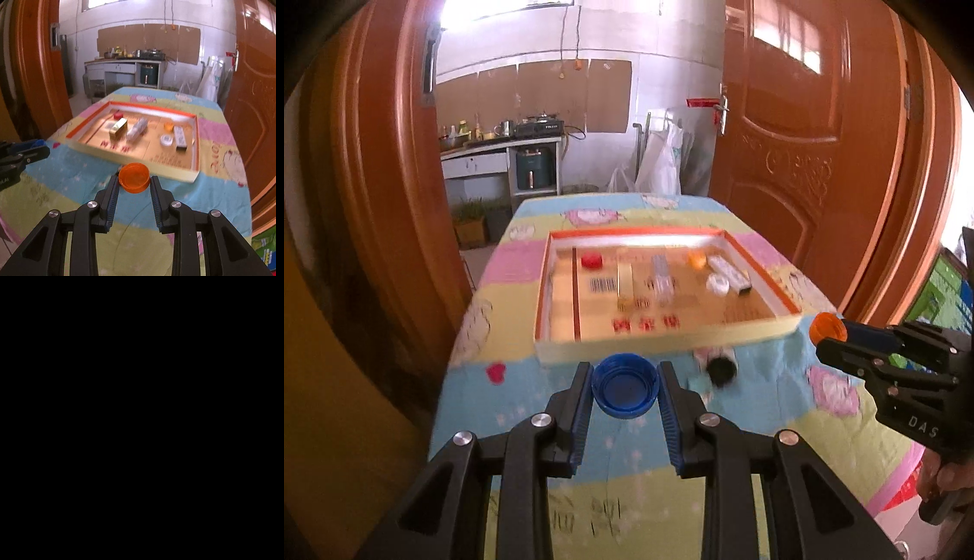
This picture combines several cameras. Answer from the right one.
### Find the real distance, not the image one, between the spot at pixel 496,238 and the table near 524,405. [mm]
1841 mm.

### Estimate depth: the spot at pixel 496,238. [mm]
1730 mm.

### What depth does the camera see the blue cap near 625,390 at, in mm?
108 mm.

### Estimate the real-world distance between the orange-rimmed tray near 763,280 and the blue cap near 625,390. [mm]
311 mm.

### Depth to the orange-rimmed tray near 763,280, please. [mm]
341 mm.

### the depth at the table near 524,405, in mm?
200 mm.

### How far is the spot at pixel 794,104 from where the picture was taken, in mm?
515 mm.

